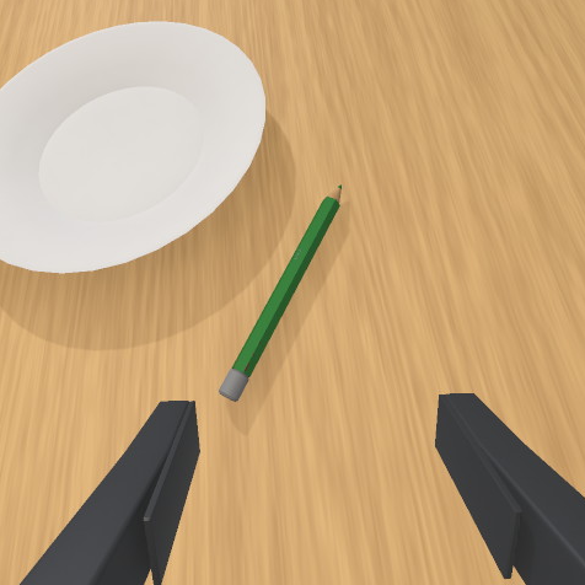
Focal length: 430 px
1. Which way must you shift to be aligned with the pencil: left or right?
Left.
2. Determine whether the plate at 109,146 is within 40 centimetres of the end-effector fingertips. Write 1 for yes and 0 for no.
1
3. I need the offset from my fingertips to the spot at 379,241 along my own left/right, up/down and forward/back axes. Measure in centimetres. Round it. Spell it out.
Right four centimetres; up three centimetres; forward eleven centimetres.
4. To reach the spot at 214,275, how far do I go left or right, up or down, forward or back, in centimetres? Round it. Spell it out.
Left four centimetres; up one centimetre; forward eleven centimetres.
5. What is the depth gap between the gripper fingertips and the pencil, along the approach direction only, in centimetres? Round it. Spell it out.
Nine centimetres.
